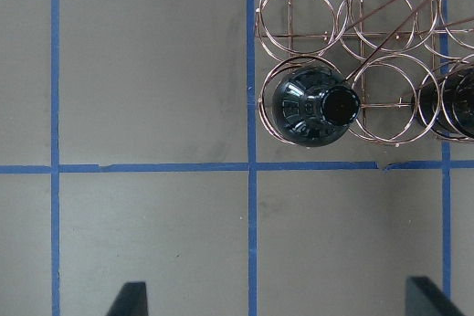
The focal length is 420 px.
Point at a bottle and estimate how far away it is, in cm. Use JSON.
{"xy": [316, 105], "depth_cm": 27.8}
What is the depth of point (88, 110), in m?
0.525
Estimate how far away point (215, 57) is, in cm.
52.3
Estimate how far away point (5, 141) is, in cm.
52.6
